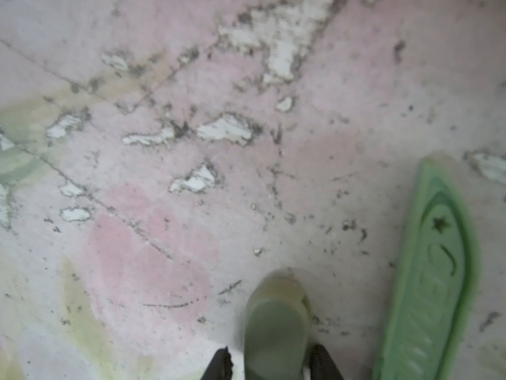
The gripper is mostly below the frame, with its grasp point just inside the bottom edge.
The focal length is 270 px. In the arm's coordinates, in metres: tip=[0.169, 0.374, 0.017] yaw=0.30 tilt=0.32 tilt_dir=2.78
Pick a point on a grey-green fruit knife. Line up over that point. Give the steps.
Grey-green fruit knife: pixel (275, 327)
Going straight down, the gripper lands at: (268, 364)
Offset right in the image ≈ 0.004 m
Offset up in the image ≈ 0.019 m
Image right, in the arm's axes = (cos(yaw), sin(yaw)) = (cos(0.30), sin(0.30)) = (0.955, 0.296)
Image up, in the arm's axes = (-sin(yaw), cos(yaw)) = (-0.296, 0.955)
Move = offset right × image right + offset up × image up = 0.004 × (0.955, 0.296) + 0.019 × (-0.296, 0.955) = (-0.002, 0.019) m
Goal = tip + move = (0.169, 0.374) + (-0.002, 0.019) = (0.167, 0.393) m
Length of the move = √((-0.002)² + 0.019²) = 0.019 m
Lined up before the move (within 0.02 m)? 0.019 < 0.02, so yes
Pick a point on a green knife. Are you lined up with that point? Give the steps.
Green knife: pixel (426, 300)
Going straight down, the gripper lands at: (268, 364)
Offset right in the image ≈ 0.045 m
Offset up in the image ≈ 0.033 m
Image right, in the arm's axes = (cos(yaw), sin(yaw)) = (cos(0.30), sin(0.30)) = (0.955, 0.296)
Image up, in the arm's axes = (-sin(yaw), cos(yaw)) = (-0.296, 0.955)
Move = offset right × image right + offset up × image up = 0.045 × (0.955, 0.296) + 0.033 × (-0.296, 0.955) = (0.033, 0.045) m
Goal = tip + move = (0.169, 0.374) + (0.033, 0.045) = (0.202, 0.419) m
Length of the move = √(0.033² + 0.045²) = 0.056 m
Lined up (within 0.02 m)? 0.056 ≥ 0.02, so no
